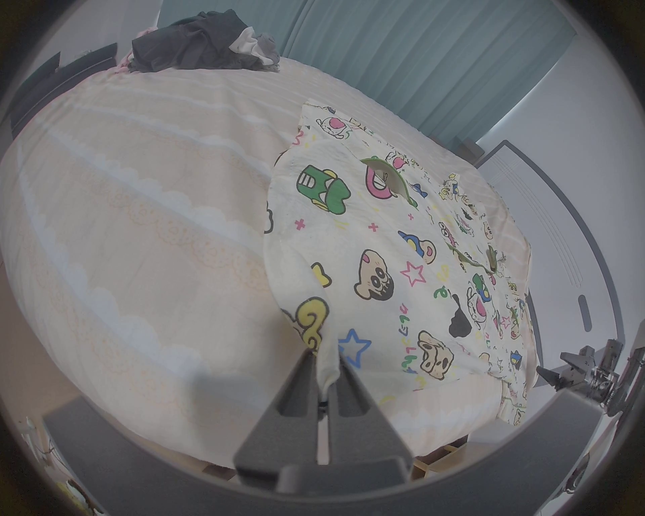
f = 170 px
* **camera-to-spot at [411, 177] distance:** 28 cm
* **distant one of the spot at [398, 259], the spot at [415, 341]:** the spot at [398, 259]
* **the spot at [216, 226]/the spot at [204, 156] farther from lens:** the spot at [204, 156]
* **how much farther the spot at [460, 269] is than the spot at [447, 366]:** 8 cm
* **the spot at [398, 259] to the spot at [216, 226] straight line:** 14 cm
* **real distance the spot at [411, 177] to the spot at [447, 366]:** 30 cm
